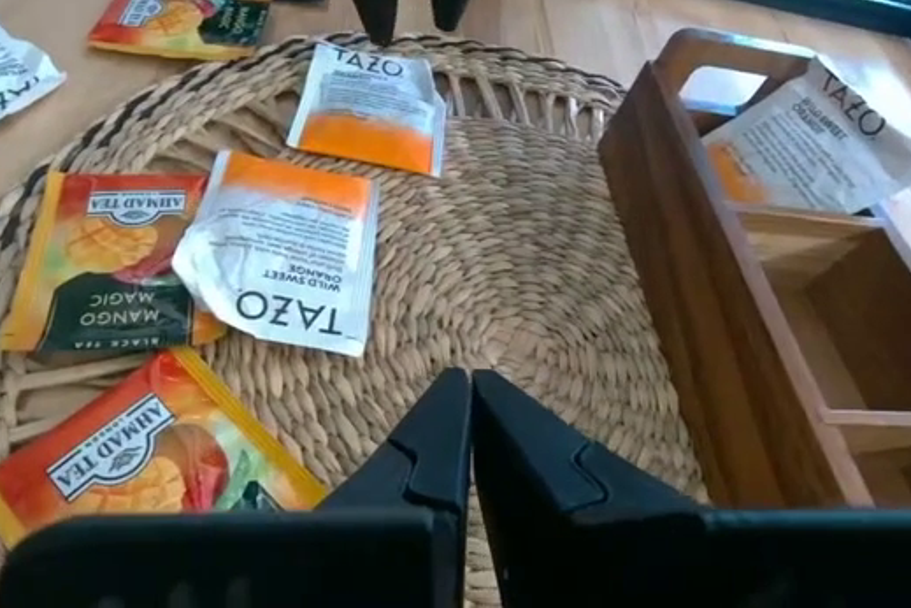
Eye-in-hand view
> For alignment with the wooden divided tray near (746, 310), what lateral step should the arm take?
0.093 metres right
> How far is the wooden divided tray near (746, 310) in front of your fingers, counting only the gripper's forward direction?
0.074 metres
